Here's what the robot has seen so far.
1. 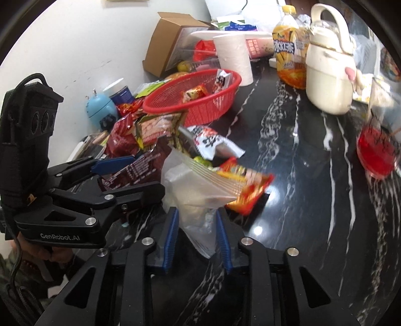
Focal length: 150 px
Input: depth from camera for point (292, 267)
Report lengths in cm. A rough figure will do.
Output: 5
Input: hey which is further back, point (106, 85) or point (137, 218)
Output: point (106, 85)
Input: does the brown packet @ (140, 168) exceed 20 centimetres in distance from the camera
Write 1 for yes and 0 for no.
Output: 0
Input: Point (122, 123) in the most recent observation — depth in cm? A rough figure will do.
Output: 23
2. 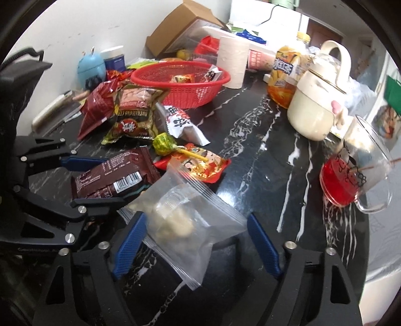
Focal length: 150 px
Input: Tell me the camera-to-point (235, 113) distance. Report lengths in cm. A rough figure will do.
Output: 26
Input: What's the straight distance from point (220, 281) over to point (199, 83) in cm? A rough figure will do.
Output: 23
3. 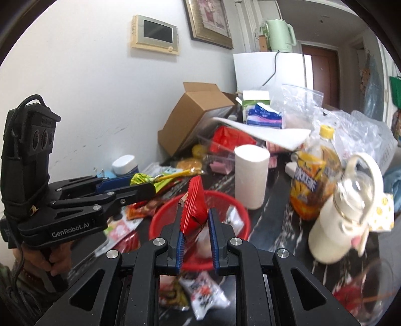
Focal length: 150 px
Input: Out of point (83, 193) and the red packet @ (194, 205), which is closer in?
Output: red packet @ (194, 205)
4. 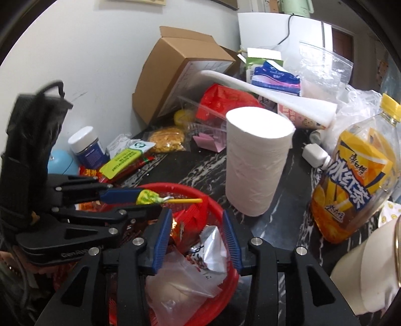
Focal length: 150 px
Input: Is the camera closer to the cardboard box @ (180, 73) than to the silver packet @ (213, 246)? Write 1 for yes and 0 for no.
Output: 0
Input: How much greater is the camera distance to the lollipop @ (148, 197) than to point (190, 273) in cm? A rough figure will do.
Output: 5
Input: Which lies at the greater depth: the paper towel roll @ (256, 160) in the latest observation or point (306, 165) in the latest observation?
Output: point (306, 165) in the latest observation
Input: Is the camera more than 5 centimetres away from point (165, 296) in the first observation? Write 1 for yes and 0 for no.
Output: 1
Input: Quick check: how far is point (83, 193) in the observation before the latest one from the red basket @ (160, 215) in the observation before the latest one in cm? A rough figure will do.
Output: 17
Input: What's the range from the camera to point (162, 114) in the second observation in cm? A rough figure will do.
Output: 19
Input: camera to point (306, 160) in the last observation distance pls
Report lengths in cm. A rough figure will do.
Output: 27
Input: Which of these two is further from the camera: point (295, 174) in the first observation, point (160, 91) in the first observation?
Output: point (160, 91) in the first observation
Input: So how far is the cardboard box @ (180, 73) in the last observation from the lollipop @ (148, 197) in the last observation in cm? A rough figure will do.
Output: 25
